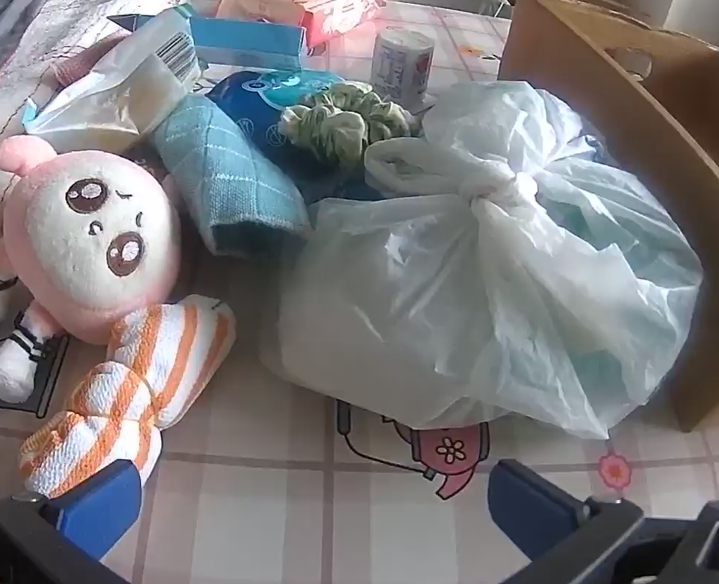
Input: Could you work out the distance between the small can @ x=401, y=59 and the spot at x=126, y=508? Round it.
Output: Roughly 41 centimetres.
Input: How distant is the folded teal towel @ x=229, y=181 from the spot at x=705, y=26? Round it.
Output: Roughly 188 centimetres.
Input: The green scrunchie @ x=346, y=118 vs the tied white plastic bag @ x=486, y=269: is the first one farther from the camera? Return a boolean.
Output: True
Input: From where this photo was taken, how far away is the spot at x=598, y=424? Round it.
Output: Roughly 22 centimetres.
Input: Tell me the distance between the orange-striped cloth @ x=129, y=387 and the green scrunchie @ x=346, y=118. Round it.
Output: Roughly 19 centimetres.
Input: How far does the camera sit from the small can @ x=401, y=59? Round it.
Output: Roughly 43 centimetres.
